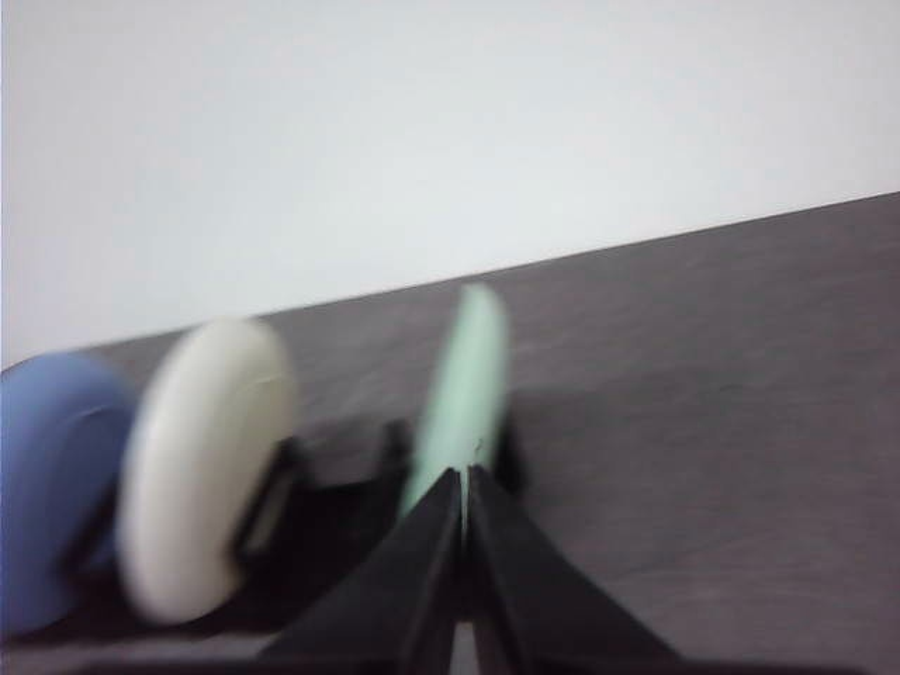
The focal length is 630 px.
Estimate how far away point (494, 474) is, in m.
0.420
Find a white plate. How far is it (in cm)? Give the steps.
Location: (204, 466)
Endpoints: (147, 616), (250, 321)
Apparent size = √((250 - 147)² + (616 - 321)²) = 312 px
Actual size ≈ 19.0 cm
Depth = focal length × actual size / apparent size = 630 × 19.0 / 312 = 38.4 cm
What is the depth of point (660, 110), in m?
0.663
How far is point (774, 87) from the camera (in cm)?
63.2
